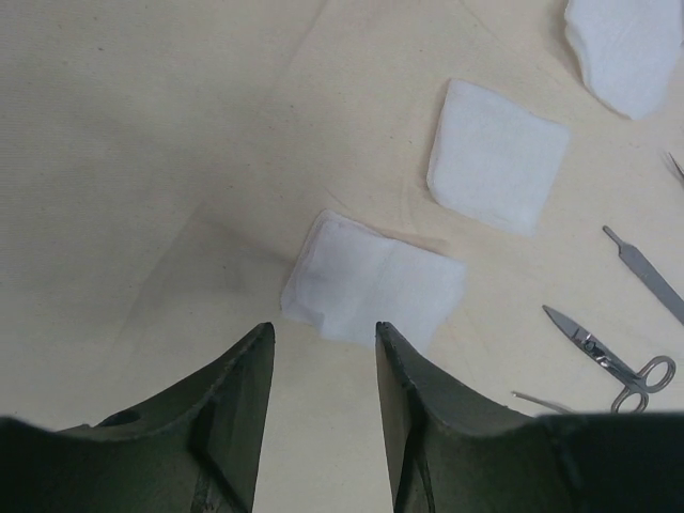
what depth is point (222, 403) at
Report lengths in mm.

81 mm

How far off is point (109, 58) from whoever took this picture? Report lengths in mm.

126 mm

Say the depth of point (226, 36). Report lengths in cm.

13.3 cm

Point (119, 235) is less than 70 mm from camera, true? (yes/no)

no

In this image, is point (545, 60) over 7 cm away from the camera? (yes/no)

yes

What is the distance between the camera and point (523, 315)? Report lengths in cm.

21.6 cm

